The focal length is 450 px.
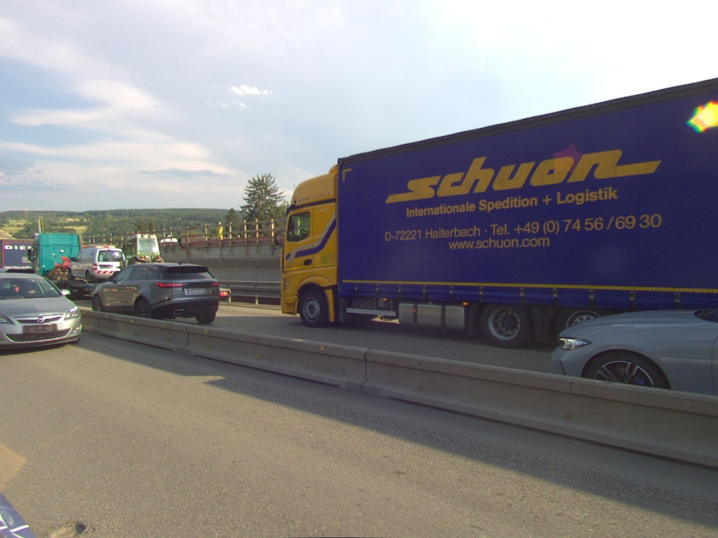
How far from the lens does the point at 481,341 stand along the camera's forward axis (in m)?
8.72

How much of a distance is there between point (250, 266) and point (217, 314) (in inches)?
654

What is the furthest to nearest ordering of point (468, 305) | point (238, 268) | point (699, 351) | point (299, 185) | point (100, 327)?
point (238, 268) > point (299, 185) > point (100, 327) > point (468, 305) > point (699, 351)

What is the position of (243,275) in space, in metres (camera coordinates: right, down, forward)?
(-7.46, 0.40, 28.57)

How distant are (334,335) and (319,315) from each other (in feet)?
2.54

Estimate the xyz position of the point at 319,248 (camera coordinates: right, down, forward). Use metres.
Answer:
(-0.99, -0.51, 11.03)

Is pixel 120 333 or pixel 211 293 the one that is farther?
pixel 211 293

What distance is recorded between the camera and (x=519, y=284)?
26.2 feet

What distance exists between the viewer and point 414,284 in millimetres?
9298

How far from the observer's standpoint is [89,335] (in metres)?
10.3

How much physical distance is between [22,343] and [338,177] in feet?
25.1

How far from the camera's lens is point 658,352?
14.0 feet

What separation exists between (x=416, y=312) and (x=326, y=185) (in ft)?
12.5

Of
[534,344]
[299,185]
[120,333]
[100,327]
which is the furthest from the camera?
[299,185]

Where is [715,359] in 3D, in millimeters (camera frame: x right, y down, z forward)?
(3011, 744, 3945)

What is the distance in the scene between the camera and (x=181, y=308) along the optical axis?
10.1 meters

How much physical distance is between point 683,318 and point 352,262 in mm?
6779

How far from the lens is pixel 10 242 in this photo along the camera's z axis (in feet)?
113

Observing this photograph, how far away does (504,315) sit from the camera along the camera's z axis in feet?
27.6

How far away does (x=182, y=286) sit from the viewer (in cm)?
1033

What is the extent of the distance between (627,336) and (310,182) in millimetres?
8448

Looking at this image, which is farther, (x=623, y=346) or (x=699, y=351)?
(x=623, y=346)

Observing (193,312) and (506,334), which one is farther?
(193,312)
